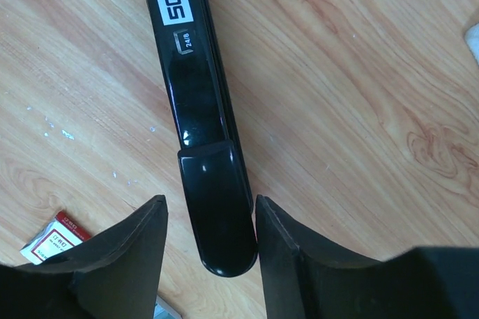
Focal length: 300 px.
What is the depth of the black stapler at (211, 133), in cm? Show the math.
Physical size ~ 2.6 cm
Endpoints: (179, 140), (236, 128)
Size in pixels = sqrt((236 - 179)**2 + (140 - 128)**2) = 58 px
Distance from the camera = focal length * physical size / size in pixels = 300 * 2.6 / 58 = 13.4 cm
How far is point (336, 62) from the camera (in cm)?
17.3
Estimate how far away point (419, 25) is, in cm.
16.7
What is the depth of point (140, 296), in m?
0.092
